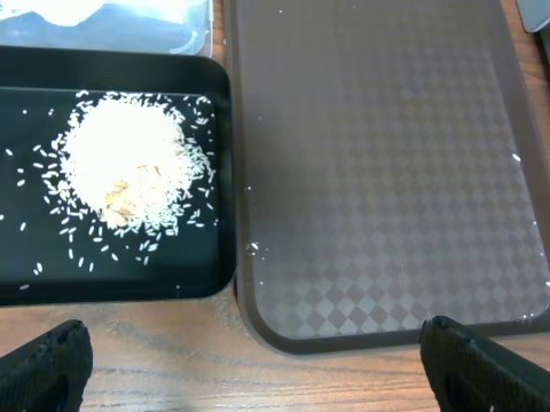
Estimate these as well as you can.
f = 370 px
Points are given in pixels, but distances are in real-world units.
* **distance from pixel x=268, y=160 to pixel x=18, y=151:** 20 centimeters
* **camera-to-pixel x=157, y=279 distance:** 28 centimeters
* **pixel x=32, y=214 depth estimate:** 27 centimeters
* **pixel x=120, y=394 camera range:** 25 centimeters
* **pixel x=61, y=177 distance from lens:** 28 centimeters
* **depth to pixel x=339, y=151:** 34 centimeters
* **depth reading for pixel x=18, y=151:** 28 centimeters
